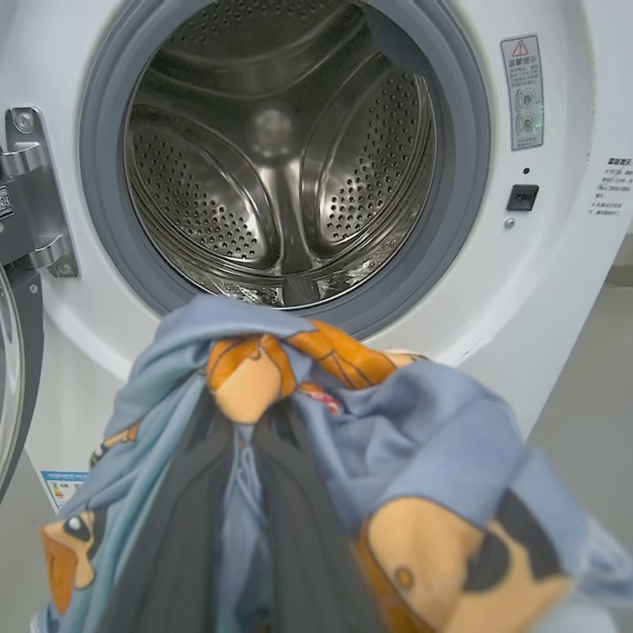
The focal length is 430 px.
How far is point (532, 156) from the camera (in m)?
0.33
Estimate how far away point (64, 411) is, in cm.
43.5
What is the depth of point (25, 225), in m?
0.31
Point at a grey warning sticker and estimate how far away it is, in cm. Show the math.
Position in the image: (521, 47)
Edges: (519, 37), (531, 147)
Apparent size = sqrt((531 - 519)**2 + (147 - 37)**2) = 111 px
Actual size ~ 7.8 cm
Distance from the camera = focal length * actual size / apparent size = 430 * 7.8 / 111 = 30.2 cm
